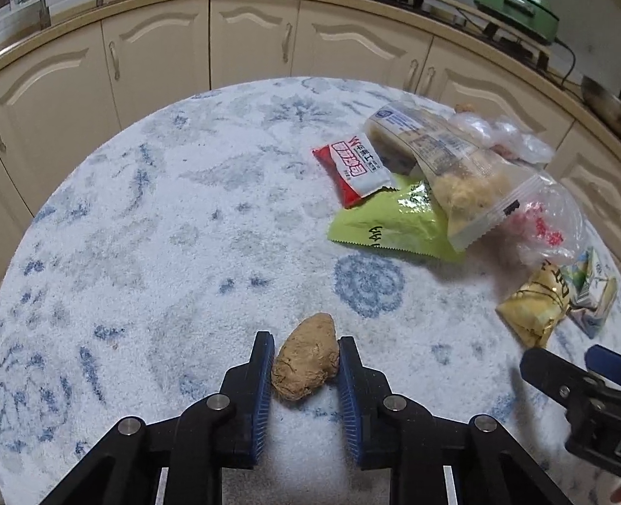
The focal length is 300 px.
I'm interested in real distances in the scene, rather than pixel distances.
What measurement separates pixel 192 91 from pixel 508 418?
131.3 cm

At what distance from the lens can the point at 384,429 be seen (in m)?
0.071

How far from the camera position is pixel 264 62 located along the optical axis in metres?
0.889

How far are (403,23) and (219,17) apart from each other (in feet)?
2.153

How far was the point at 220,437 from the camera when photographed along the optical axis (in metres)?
0.066

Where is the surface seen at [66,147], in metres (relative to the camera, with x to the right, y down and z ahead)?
(-0.773, -0.352, 0.711)

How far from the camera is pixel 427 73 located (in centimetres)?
64.7

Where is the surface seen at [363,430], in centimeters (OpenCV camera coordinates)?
(1.4, 4.7, 7.1)

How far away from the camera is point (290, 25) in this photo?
2.431 feet

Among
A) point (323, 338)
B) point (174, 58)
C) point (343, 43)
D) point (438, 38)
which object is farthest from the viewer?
point (174, 58)

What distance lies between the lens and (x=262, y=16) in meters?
0.758

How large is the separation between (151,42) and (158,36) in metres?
0.033

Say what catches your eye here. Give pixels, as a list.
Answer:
- round table (156, 229)

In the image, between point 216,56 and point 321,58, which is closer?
point 321,58

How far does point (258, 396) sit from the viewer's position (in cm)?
8.3

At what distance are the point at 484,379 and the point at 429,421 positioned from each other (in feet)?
0.248

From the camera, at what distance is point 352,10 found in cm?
62.2

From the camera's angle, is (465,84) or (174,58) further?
(174,58)
